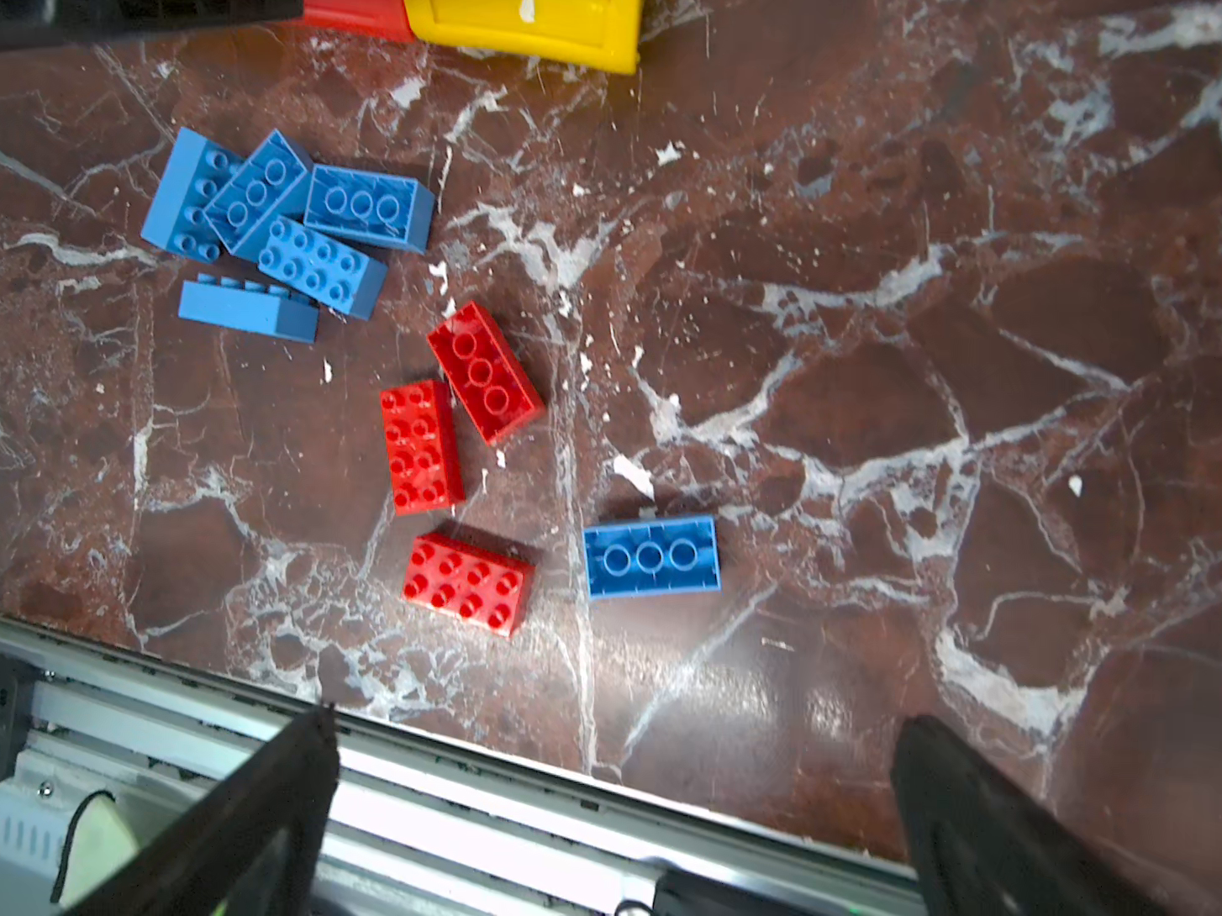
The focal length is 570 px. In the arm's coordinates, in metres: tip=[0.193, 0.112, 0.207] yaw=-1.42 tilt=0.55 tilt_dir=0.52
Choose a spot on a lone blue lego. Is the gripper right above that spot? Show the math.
Lone blue lego: pixel (651, 557)
Spot straight below the gripper: (683, 545)
Error right in the picture ≈ -0.016 m
Error up in the picture ≈ -0.007 m
Picture right, in the arm's axes = (cos(yaw), sin(yaw)) = (cos(-1.42), sin(-1.42)) = (0.150, -0.989)
Picture up, in the arm's axes = (-sin(yaw), cos(yaw)) = (0.989, 0.150)
Move = error right * picture right + error up * picture up = -0.016 * (0.150, -0.989) + (-0.007) * (0.989, 0.150) = (-0.009, 0.015) m
Goal = tip + move = (0.193, 0.112) + (-0.009, 0.015) = (0.184, 0.127) m
Distance to move = sqrt((-0.009)^2 + 0.015^2) = 0.017 m
Lined up (within 0.02 m)? 0.017 < 0.02, so yes
